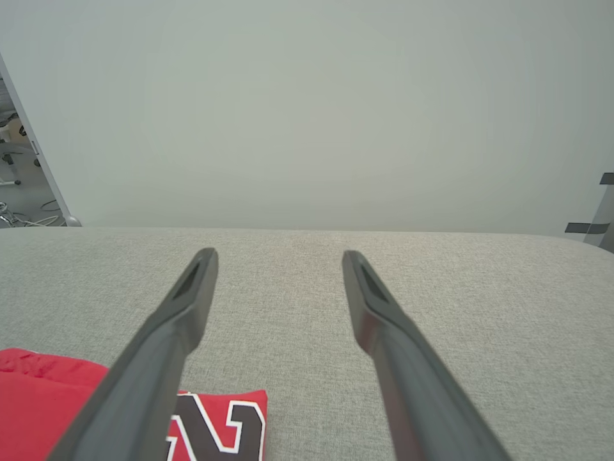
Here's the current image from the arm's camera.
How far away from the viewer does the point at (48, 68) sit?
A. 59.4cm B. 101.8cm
A. 59.4cm
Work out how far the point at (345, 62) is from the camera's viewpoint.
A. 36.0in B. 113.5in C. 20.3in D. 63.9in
C. 20.3in
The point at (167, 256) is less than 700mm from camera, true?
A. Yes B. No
A. Yes
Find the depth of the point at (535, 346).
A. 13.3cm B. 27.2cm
B. 27.2cm
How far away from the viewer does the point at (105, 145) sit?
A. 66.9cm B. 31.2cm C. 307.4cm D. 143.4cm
A. 66.9cm
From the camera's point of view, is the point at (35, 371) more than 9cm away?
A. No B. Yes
B. Yes
